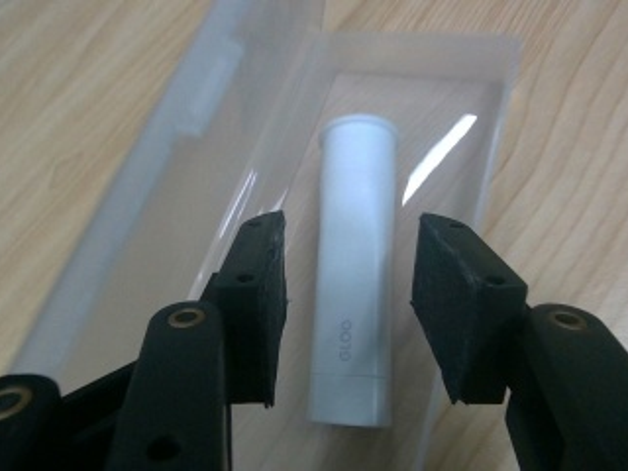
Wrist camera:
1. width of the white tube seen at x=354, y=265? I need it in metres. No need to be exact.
0.02 metres
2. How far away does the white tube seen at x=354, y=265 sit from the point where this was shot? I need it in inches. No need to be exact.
4 inches
